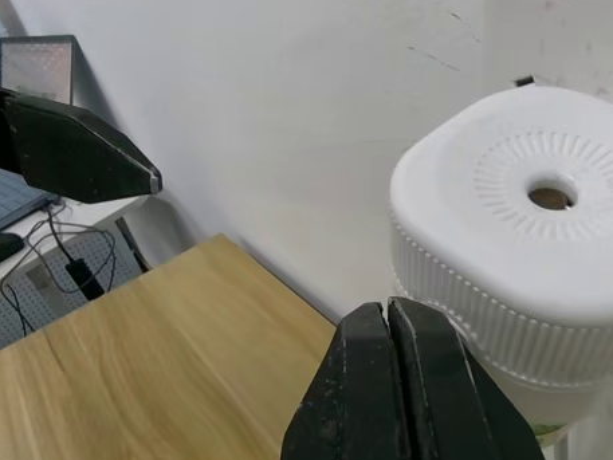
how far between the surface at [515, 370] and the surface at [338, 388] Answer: 3.8 centimeters
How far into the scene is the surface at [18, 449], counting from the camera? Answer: 42.1 centimeters
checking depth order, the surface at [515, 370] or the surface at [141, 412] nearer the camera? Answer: the surface at [515, 370]
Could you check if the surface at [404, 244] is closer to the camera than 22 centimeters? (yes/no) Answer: yes
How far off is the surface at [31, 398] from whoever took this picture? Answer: 46.8 centimeters
